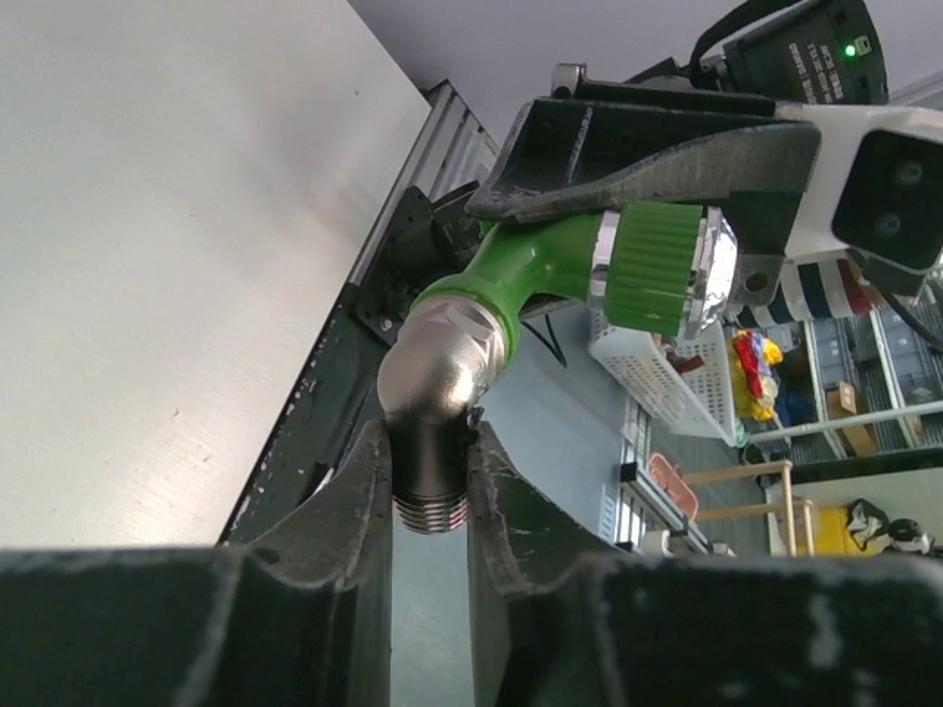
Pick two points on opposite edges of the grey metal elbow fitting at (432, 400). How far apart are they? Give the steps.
Actual span ≈ 5.2 cm
Edges: (402, 520), (460, 296)
Apparent span = √((460 − 402)² + (520 − 296)²) = 231 px
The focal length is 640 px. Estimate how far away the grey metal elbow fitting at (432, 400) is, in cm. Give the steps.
Depth = focal length × actual span / apparent span = 640 × 5.2 / 231 = 14.4 cm
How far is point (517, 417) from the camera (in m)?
0.734
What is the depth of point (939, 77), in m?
0.678
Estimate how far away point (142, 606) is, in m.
0.033
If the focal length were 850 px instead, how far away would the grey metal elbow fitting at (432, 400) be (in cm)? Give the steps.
Depth = focal length × actual span / apparent span = 850 × 5.2 / 231 = 19.1 cm
